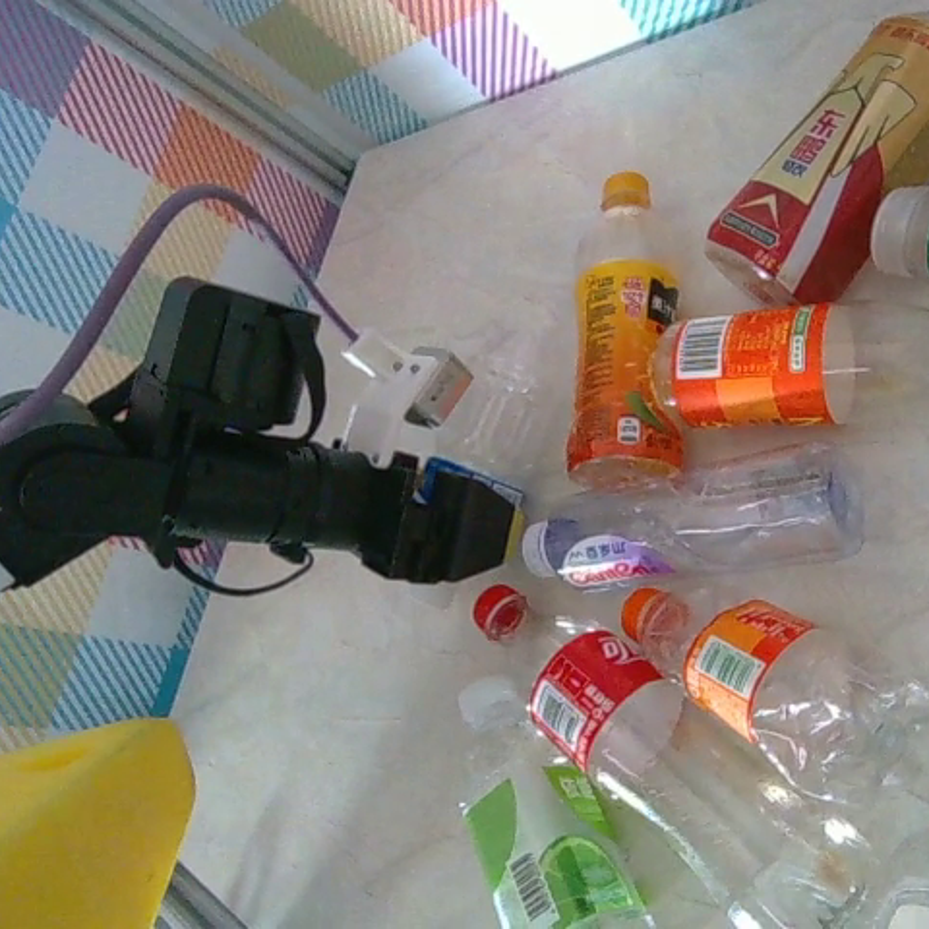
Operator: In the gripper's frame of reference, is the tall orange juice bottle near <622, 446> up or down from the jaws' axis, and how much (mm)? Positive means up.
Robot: -91
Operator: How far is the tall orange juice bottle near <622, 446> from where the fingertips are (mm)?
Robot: 305
